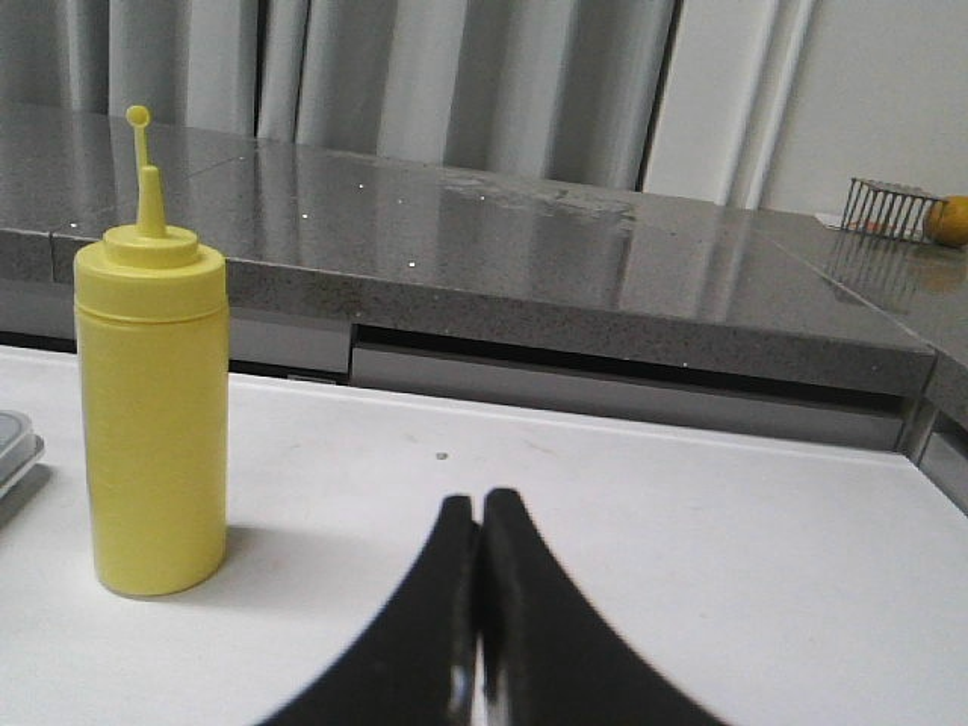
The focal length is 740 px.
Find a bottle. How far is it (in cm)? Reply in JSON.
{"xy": [148, 286], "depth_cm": 30.2}
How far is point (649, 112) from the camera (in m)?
1.119
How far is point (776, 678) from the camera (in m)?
0.368
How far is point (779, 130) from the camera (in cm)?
110.8
